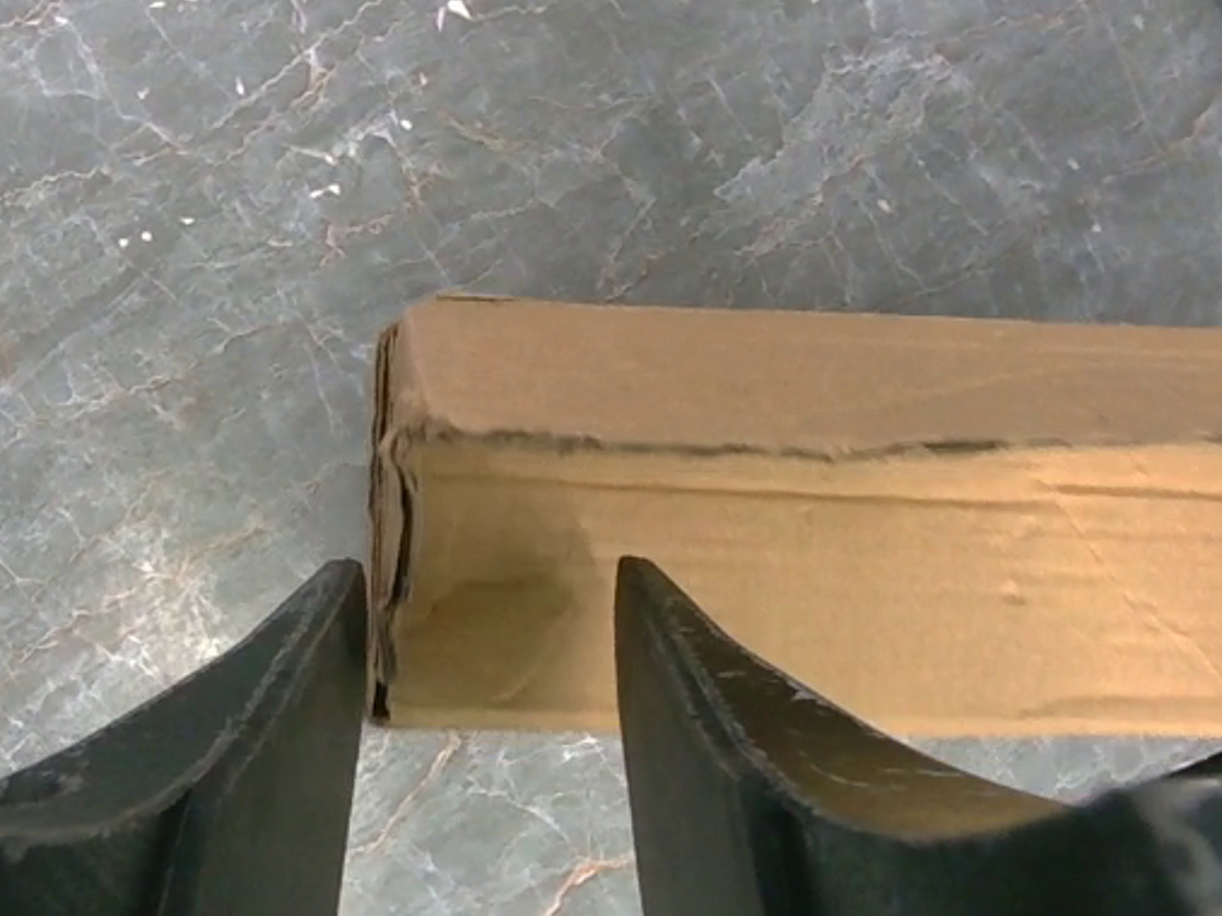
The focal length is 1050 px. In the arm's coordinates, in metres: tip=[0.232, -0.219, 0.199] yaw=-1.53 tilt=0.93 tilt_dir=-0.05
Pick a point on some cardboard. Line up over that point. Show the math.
Cardboard: at (1035, 529)
Going straight down, the gripper lands at: (480, 579)
Error right in the picture ≈ 0.091 m
Error up in the picture ≈ 0.006 m
Picture right, in the arm's axes = (cos(yaw), sin(yaw)) = (cos(-1.53), sin(-1.53)) = (0.041, -0.999)
Picture up, in the arm's axes = (-sin(yaw), cos(yaw)) = (0.999, 0.041)
Move = error right × picture right + error up × picture up = 0.091 × (0.041, -0.999) + 0.006 × (0.999, 0.041) = (0.010, -0.091) m
New position = tip + move = (0.232, -0.219) + (0.010, -0.091) = (0.242, -0.310) m
Length of the move = √(0.010² + (-0.091)²) = 0.092 m
Lined up to begin with (within 0.02 m)? 0.092 ≥ 0.02, so no
